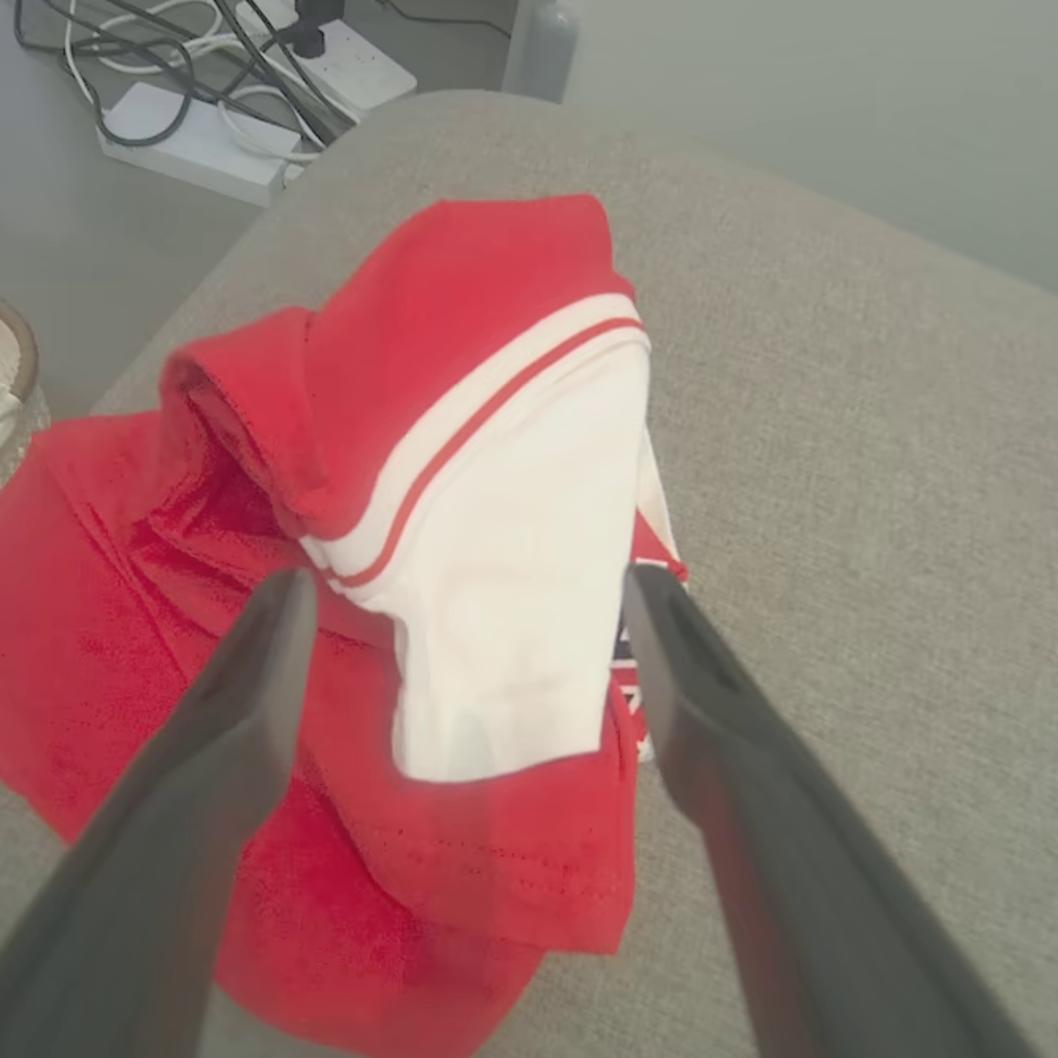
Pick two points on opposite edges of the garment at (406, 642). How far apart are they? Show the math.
Real size ≈ 14.7 cm
Opposite edges: (187, 348), (621, 930)
Size in the image = √((621 - 187)² + (930 - 348)²) = 726 px
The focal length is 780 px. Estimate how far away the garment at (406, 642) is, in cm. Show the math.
Distance = focal length · real size / size in the image = 780 · 14.7 / 726 = 15.8 cm
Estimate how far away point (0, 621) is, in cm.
22.0
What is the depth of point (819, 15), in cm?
54.2
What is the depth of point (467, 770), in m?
0.165
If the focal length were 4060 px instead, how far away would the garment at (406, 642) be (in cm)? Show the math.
Distance = focal length · real size / size in the image = 4060 · 14.7 / 726 = 82.2 cm
